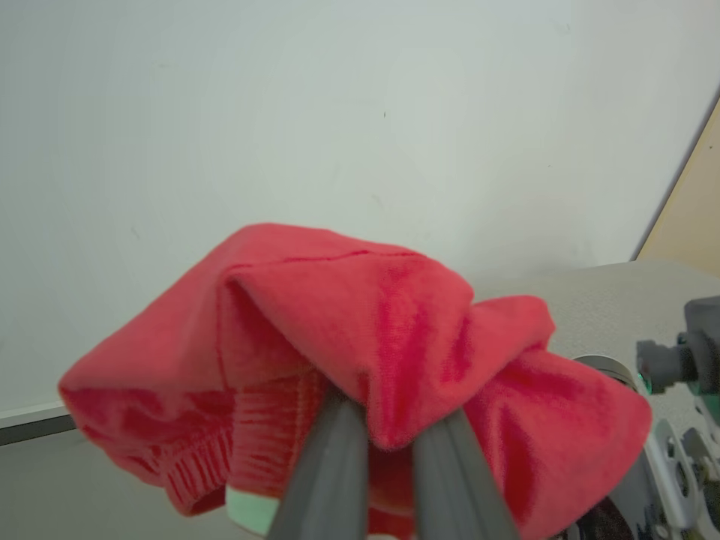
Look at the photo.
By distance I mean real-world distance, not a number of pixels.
Next, the distance between pixel (x=655, y=163) and pixel (x=388, y=97). 119.3 cm.
is pixel (x=357, y=401) nearer to camera compared to pixel (x=655, y=163)
Reply YES or NO. YES.
How far does pixel (x=607, y=206) lie from the point of view of this shot? 122.5 cm.
Which has the lower depth value, pixel (x=169, y=69) or pixel (x=388, y=97)? Pixel (x=169, y=69).
Is pixel (x=670, y=283) or is pixel (x=322, y=193) the farther one from the camera? Pixel (x=670, y=283).
Please give distance of pixel (x=607, y=206) from pixel (x=322, y=193). 107.9 cm.
